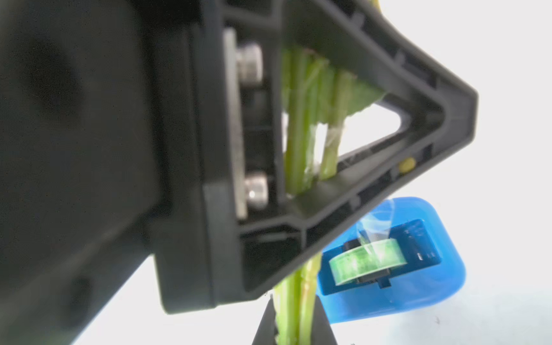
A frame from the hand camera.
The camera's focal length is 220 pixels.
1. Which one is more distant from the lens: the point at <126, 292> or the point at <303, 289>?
point at <126, 292>
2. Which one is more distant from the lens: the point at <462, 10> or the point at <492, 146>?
point at <462, 10>
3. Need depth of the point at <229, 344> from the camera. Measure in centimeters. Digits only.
16
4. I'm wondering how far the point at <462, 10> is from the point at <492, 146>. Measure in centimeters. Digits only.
14
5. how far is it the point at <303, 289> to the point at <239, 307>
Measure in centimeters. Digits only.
12
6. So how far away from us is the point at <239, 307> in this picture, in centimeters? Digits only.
17
